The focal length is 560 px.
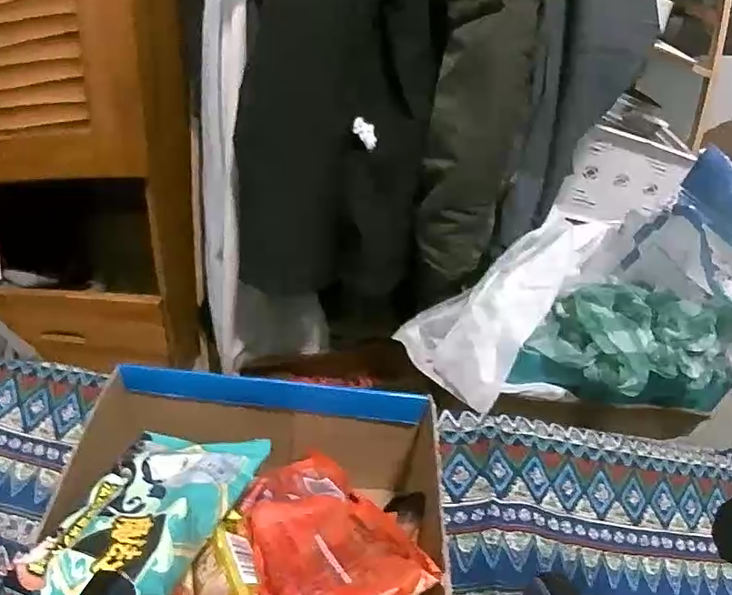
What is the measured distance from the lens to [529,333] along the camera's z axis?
590 mm

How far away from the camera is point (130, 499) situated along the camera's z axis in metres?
0.275

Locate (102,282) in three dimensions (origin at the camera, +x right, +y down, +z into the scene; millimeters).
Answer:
(-455, -43, 900)

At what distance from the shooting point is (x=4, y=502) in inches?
14.64

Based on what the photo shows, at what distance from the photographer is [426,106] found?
582 millimetres

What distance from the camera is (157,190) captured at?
71.9 cm

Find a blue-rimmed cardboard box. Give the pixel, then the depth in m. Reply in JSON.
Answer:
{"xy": [432, 539], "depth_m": 0.294}

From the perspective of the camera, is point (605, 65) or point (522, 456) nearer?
point (522, 456)

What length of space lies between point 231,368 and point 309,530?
56.9 centimetres

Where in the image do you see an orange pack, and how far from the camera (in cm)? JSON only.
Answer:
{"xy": [329, 568], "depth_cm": 26.5}

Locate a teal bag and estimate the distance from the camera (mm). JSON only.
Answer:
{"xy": [145, 513], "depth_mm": 260}

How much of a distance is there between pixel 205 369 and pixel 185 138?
42.2 centimetres

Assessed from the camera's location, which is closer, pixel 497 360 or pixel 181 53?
pixel 497 360

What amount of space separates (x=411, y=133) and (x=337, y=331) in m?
0.434

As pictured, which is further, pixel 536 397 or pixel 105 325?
pixel 105 325

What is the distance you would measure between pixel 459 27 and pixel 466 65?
4.3 cm

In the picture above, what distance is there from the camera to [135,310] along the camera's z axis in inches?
32.21

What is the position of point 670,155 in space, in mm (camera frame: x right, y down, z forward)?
(453, -236, 737)

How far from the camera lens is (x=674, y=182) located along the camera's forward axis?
0.766 m

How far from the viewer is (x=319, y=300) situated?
926mm

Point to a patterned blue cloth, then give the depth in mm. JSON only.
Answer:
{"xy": [629, 540], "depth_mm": 412}
